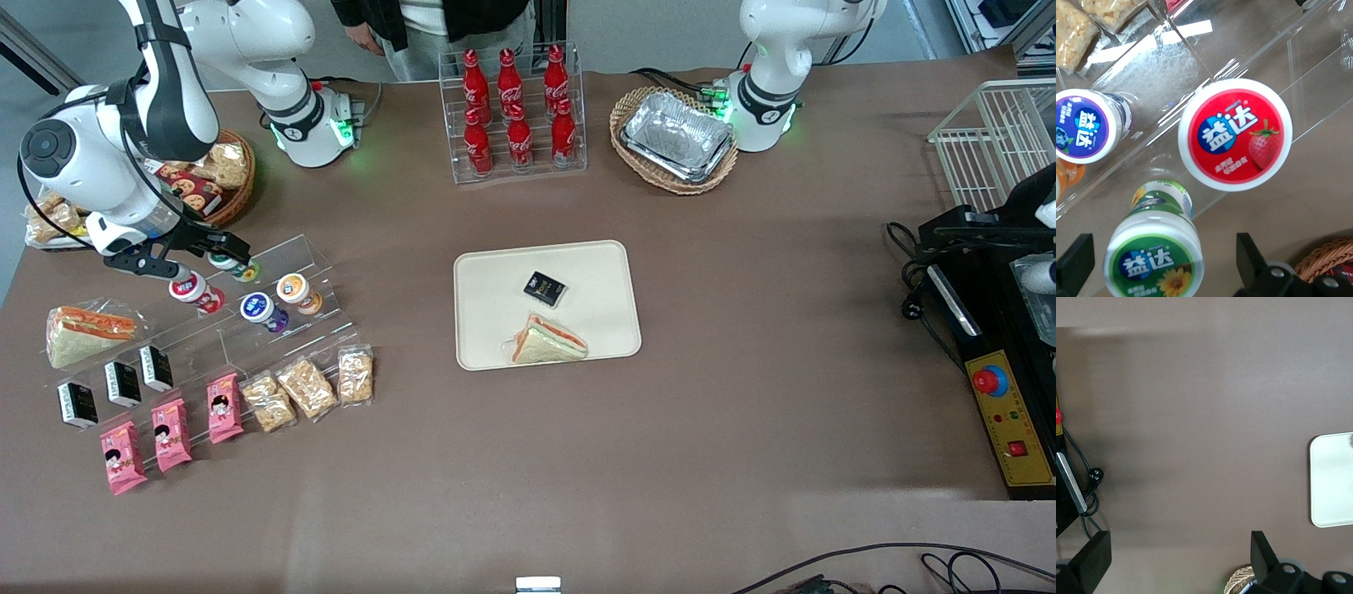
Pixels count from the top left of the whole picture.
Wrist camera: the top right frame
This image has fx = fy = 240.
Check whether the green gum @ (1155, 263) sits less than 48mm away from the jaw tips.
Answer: yes
